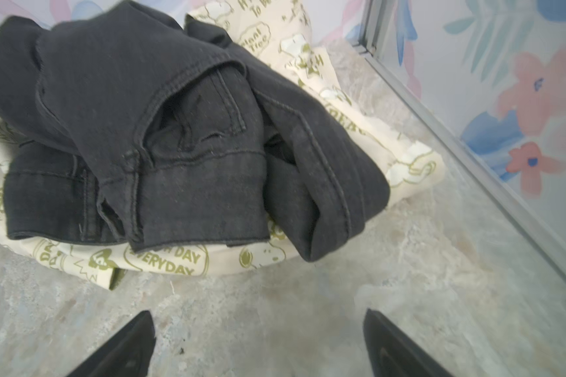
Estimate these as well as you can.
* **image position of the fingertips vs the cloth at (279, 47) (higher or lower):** lower
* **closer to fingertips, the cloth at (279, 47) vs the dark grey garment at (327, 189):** the dark grey garment
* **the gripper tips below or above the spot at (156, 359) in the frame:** above
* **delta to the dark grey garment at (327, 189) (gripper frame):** right: 1.5 inches, then up: 1.5 inches, then forward: 1.8 inches
